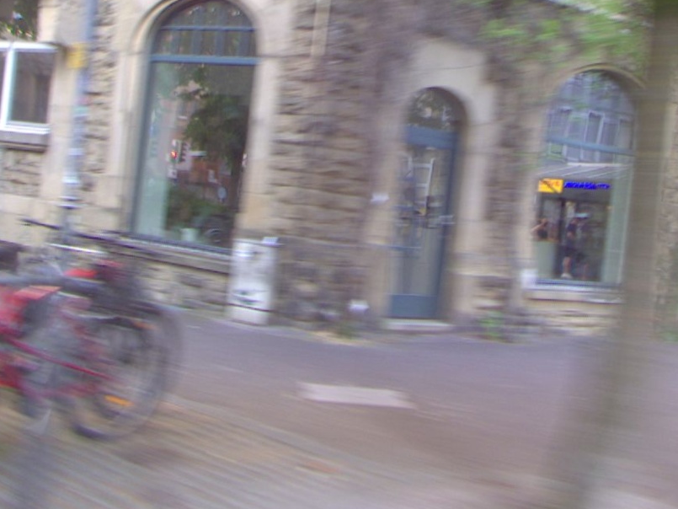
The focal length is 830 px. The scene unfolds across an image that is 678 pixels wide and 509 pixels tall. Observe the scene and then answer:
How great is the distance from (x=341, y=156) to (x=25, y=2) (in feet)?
27.4

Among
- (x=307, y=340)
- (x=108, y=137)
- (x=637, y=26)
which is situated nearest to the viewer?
(x=637, y=26)

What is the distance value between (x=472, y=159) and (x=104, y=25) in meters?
4.68

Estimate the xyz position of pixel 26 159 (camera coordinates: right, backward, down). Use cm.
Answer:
(-396, -1055, -116)

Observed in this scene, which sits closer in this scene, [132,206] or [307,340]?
[307,340]

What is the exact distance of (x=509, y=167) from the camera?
990cm

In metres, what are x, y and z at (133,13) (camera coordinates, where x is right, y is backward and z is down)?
(-2.44, -9.77, -2.75)

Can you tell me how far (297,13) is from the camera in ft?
28.6

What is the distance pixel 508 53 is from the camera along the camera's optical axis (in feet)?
31.6

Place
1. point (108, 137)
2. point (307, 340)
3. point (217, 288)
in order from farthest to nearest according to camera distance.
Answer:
1. point (108, 137)
2. point (217, 288)
3. point (307, 340)

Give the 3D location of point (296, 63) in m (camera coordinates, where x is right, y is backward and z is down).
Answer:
(-0.45, -8.71, -1.94)

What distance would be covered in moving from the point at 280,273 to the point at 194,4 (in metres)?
3.28

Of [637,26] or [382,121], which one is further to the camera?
[382,121]

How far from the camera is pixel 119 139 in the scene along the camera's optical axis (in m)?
9.87

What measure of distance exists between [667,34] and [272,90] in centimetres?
598

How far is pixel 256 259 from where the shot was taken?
340 inches

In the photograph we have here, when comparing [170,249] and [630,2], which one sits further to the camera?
[170,249]

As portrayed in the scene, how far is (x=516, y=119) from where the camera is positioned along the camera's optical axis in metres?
9.89

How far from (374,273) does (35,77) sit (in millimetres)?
8868

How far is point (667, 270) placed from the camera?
3.38m

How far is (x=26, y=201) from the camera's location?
1050 centimetres

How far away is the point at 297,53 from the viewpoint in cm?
871

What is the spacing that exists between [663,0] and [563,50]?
7.23 m
